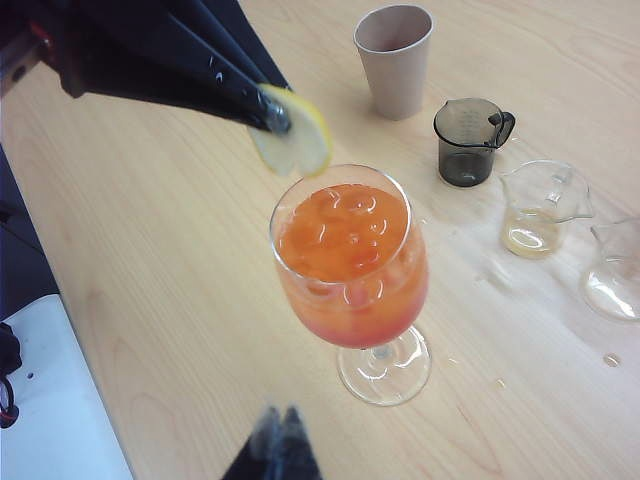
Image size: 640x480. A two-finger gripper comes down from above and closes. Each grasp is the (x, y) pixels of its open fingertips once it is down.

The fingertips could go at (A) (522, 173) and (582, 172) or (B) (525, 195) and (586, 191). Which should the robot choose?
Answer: A

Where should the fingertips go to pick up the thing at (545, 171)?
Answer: [[548, 187], [556, 159]]

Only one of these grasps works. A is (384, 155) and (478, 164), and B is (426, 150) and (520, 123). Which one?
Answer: B

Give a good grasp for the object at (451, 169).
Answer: [[422, 143], [520, 145]]

